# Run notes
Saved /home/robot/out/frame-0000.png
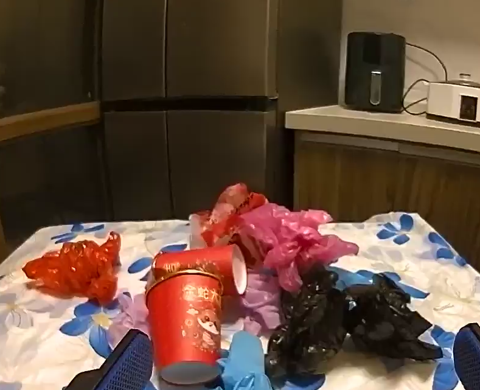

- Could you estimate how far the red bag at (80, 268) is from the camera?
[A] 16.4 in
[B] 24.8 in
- A
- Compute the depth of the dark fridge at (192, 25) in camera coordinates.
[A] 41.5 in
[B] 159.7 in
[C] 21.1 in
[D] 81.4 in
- A
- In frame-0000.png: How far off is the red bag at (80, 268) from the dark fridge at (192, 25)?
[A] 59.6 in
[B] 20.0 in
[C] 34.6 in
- C
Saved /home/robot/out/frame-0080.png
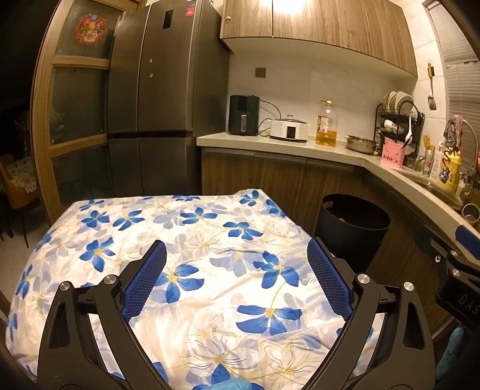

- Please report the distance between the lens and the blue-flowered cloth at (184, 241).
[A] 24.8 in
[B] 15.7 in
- B
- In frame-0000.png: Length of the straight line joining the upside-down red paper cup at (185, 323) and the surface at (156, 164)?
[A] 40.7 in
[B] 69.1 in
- A
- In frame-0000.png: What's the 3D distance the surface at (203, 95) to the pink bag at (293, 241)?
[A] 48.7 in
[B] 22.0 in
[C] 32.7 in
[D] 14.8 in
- C
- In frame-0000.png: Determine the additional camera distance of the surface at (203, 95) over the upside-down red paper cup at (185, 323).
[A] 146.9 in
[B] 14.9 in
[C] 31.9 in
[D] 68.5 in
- C
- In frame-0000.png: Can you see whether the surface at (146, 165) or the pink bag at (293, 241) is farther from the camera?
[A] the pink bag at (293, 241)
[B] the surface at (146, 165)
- B
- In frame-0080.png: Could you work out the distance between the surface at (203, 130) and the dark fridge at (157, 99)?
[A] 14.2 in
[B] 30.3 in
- A
